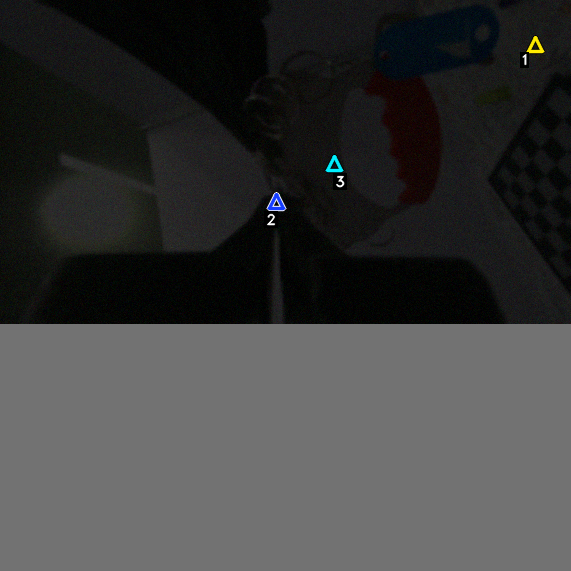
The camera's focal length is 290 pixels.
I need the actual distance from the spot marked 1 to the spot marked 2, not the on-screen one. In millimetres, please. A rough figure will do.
Estimated: 560 mm.

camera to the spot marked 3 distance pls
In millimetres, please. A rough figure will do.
Looks like 153 mm.

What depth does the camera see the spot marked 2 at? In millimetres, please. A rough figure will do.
132 mm.

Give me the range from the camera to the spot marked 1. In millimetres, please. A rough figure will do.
Looks like 459 mm.

